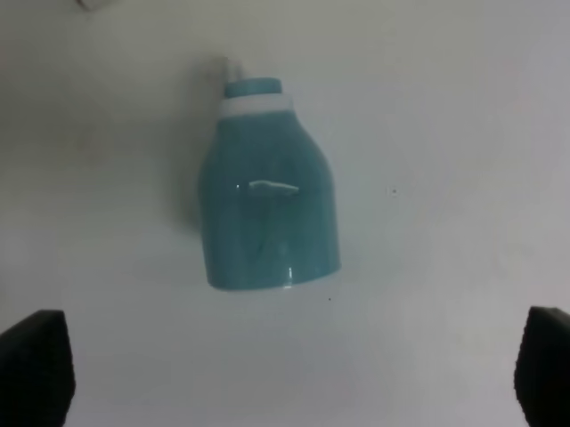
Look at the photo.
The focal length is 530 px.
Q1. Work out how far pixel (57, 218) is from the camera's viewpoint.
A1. 298 mm

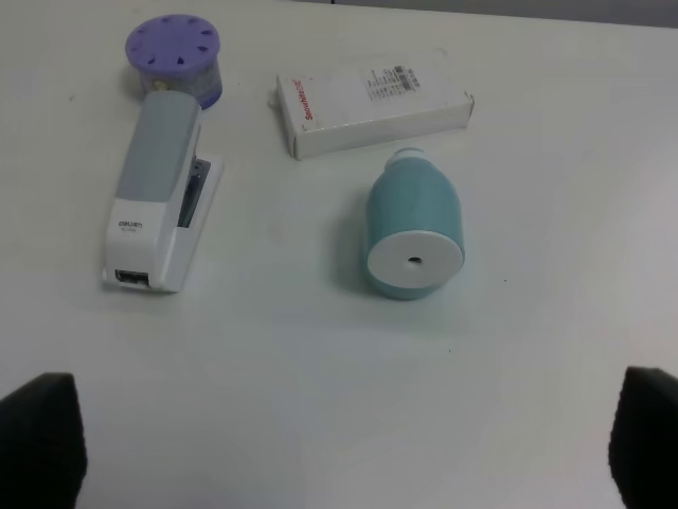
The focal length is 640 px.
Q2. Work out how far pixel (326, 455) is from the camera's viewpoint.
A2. 375 mm

